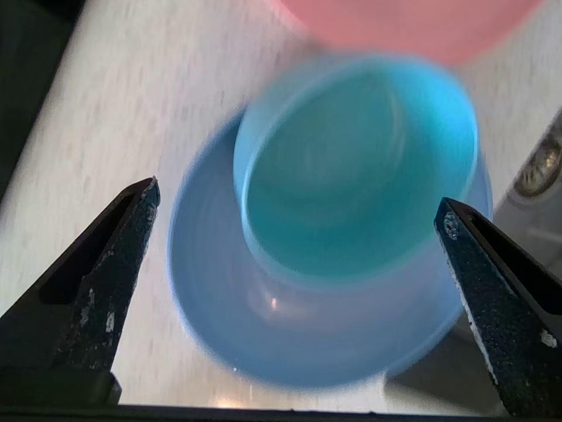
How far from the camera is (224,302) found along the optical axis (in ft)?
0.774

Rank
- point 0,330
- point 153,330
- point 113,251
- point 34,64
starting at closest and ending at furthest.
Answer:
point 0,330
point 113,251
point 34,64
point 153,330

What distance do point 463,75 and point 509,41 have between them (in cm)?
3.8

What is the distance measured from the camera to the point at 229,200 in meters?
0.229

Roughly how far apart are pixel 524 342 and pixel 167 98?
192 millimetres

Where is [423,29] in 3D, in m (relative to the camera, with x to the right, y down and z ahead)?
(0.086, -0.110, 0.234)

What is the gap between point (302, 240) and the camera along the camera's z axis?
0.230 metres

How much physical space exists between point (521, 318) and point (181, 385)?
25.1 centimetres

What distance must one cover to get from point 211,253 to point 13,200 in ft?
0.386

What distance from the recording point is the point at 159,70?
0.665 ft

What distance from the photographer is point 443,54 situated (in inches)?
9.47

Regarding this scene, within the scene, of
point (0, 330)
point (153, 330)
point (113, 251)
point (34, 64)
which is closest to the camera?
point (0, 330)

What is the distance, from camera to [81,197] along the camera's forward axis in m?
0.214

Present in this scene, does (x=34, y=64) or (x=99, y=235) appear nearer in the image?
(x=99, y=235)

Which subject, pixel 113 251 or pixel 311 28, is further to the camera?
pixel 311 28

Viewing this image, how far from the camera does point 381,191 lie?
24.0cm

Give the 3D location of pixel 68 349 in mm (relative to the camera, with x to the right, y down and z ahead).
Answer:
(-38, 25, 66)

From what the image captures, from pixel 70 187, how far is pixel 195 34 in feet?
0.362

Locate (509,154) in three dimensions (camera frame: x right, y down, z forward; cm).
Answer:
(16.0, -4.0, 27.4)

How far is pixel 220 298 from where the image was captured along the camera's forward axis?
0.235 meters

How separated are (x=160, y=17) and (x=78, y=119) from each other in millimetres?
69

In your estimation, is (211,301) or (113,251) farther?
(211,301)

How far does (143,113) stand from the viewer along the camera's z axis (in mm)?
206
